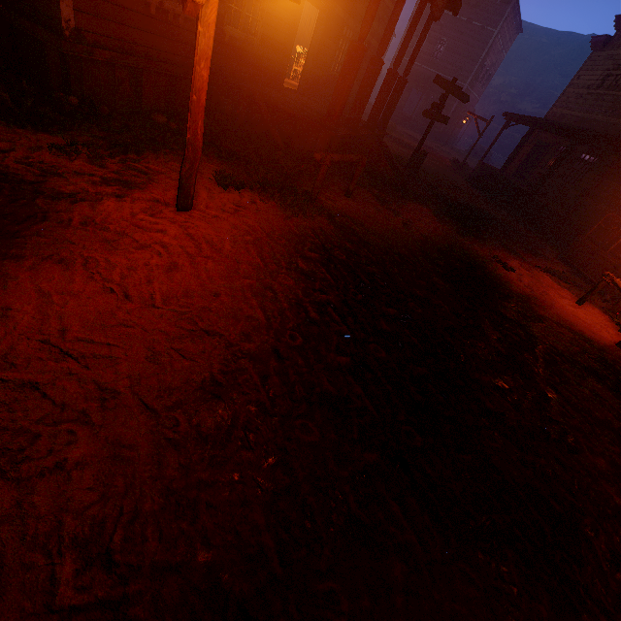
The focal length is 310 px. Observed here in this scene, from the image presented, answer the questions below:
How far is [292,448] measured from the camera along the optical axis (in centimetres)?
227

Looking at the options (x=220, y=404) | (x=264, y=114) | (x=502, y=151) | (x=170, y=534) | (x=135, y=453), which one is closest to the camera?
(x=170, y=534)

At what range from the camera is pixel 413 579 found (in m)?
1.94

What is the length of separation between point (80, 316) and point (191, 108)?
99.5 inches

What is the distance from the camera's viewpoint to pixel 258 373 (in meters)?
2.68

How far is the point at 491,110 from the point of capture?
1864 inches

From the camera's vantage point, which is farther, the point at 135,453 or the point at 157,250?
the point at 157,250

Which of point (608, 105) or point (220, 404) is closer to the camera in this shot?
point (220, 404)

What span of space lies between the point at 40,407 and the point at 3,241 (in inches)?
71.0

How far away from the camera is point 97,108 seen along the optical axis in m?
4.88

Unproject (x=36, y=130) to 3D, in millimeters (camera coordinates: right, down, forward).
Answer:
(-3845, -2525, 4355)

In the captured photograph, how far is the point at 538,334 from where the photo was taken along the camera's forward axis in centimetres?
544

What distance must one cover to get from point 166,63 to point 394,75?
678 cm

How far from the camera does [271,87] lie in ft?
29.8

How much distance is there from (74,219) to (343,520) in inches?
148

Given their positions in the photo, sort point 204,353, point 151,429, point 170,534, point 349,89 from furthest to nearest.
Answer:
point 349,89
point 204,353
point 151,429
point 170,534

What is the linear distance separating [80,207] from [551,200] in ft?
65.4

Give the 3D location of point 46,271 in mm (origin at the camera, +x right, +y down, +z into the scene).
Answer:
(-2264, -336, 2658)

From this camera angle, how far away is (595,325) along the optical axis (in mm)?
6930

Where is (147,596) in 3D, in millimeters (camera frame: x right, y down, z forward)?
(-780, 1371, 1490)

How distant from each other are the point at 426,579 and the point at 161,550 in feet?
5.29

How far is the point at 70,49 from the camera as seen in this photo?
4523 mm
